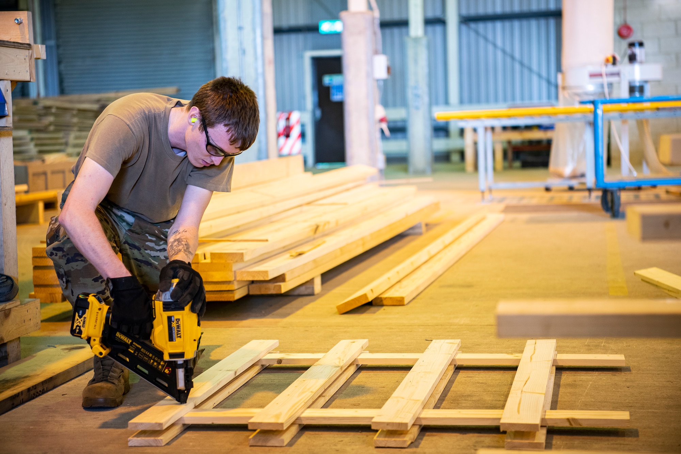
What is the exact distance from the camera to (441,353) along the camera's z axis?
8.87 ft

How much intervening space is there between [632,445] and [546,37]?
53.3ft

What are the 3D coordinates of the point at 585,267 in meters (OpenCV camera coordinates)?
(1.78, 0.30, 4.68)

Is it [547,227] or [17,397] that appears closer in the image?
[17,397]

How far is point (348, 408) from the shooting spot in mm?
2322

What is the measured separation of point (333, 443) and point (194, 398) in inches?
21.7

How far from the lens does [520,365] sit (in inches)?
100

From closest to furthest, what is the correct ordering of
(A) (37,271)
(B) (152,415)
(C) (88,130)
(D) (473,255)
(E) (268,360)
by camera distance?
1. (B) (152,415)
2. (E) (268,360)
3. (A) (37,271)
4. (D) (473,255)
5. (C) (88,130)

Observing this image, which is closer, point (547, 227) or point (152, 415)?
point (152, 415)

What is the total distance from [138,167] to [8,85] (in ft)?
2.40

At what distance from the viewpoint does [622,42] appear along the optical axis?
15.0m

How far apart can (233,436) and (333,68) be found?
53.1 ft

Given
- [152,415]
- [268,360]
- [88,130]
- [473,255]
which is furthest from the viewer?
[88,130]

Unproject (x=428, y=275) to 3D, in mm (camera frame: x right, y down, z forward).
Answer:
(602, 328, 4395)

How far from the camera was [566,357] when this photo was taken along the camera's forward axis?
2670mm

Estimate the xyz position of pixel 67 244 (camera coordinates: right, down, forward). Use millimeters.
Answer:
(-1057, 66, 2484)

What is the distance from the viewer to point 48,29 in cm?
1606

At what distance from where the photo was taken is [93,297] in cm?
219

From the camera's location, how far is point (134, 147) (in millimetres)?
2377

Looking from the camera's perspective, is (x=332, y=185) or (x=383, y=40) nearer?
(x=332, y=185)

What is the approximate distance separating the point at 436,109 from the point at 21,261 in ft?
42.0

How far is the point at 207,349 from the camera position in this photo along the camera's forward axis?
3.14 meters

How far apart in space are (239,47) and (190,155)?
15.5 feet
